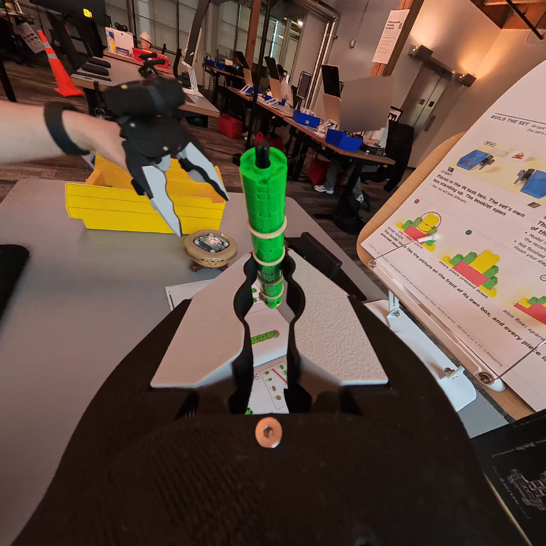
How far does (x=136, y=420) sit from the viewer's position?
0.184ft

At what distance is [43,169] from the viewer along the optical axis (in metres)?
1.90

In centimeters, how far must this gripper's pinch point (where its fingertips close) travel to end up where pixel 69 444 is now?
12.2

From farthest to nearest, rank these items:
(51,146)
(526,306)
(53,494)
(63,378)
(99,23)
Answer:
(99,23) > (51,146) > (63,378) > (526,306) > (53,494)

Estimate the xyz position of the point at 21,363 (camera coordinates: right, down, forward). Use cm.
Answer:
(-29.8, 10.7, 27.1)

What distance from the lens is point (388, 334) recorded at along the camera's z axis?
0.08 m

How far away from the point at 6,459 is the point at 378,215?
0.54 meters

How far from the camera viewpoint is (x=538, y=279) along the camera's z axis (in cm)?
24.4

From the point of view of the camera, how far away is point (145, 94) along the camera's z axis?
0.767 feet

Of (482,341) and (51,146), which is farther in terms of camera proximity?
(51,146)

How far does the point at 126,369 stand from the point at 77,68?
7.131ft

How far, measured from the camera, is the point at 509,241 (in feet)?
0.87

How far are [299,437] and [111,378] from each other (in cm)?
5.4

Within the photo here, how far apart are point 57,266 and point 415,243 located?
0.58 m

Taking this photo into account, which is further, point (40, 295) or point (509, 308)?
point (40, 295)

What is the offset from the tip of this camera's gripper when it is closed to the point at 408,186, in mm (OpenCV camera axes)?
(221, -126, 218)

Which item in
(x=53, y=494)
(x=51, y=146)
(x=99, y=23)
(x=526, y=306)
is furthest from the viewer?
(x=99, y=23)

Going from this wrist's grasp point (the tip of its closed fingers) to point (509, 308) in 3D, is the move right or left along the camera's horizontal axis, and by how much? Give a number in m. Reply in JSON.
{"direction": "right", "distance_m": 0.265}

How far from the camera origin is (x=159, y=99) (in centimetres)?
23.5

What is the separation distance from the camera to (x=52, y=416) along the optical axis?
24.3 centimetres

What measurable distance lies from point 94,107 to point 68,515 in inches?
78.84

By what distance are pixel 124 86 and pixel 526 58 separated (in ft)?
26.91

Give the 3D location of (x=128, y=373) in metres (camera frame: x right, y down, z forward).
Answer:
(-0.042, 0.029, 0.067)

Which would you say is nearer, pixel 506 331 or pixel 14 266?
pixel 506 331

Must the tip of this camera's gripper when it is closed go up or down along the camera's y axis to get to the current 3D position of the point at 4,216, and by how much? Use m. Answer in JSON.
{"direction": "up", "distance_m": 0.094}

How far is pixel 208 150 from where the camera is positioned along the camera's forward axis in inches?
133.68

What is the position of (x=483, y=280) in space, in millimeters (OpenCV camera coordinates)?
(254, 9, 276)
